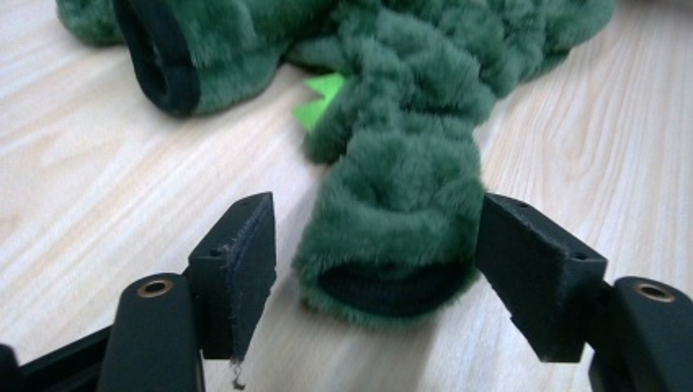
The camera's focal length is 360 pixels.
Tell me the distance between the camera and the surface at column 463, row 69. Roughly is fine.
14 cm.
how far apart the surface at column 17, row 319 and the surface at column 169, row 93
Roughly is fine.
9 cm.
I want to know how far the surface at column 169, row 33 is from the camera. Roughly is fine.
13 cm.
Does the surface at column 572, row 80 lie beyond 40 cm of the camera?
No.
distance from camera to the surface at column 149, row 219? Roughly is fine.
12 cm.
